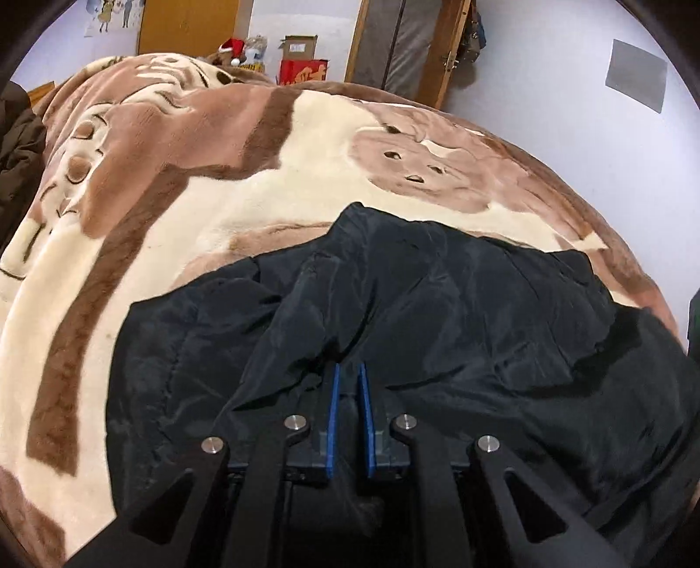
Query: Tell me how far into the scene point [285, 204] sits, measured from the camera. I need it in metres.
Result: The depth is 0.26 m.
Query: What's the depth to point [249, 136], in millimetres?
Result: Point [249, 136] sits about 328 mm away.
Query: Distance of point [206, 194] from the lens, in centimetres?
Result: Roughly 26 cm from the viewpoint.
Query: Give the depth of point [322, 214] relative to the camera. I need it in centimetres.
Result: Close to 26 cm.
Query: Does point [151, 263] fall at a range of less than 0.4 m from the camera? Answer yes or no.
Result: Yes.
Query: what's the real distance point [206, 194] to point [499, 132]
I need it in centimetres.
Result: The distance is about 205 cm.
